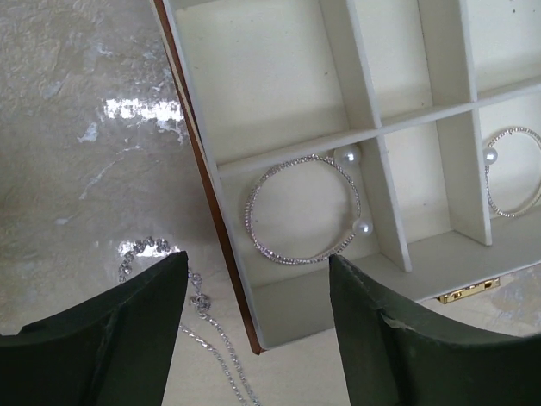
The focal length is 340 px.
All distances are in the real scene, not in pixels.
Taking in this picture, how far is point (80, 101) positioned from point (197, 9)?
7.7 cm

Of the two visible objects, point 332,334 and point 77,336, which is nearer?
point 77,336

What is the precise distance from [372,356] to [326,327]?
0.246 ft

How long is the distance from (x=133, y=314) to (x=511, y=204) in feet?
0.800

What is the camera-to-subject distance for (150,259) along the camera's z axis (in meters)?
0.199

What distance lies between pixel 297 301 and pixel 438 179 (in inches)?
4.64

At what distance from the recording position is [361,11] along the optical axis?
185 mm

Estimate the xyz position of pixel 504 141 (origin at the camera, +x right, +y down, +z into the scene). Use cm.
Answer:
(15.1, -3.9, 21.2)

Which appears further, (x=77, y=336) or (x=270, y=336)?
(x=270, y=336)

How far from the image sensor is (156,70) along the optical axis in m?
0.177

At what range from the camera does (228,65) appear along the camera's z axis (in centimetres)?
18.2

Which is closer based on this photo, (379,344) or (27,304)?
(379,344)

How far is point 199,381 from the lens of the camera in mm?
222

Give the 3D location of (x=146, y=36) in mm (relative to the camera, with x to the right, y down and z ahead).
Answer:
(-64, -86, 173)

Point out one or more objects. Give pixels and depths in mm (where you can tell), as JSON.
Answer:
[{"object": "wooden box", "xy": [220, 221], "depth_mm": 139}, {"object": "fine silvery chain", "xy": [197, 309]}, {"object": "silvery bracelet hoop", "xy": [301, 210]}]

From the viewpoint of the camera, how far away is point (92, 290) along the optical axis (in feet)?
0.649

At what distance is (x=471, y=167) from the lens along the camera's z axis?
0.181 meters

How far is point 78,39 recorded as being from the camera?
0.169 m
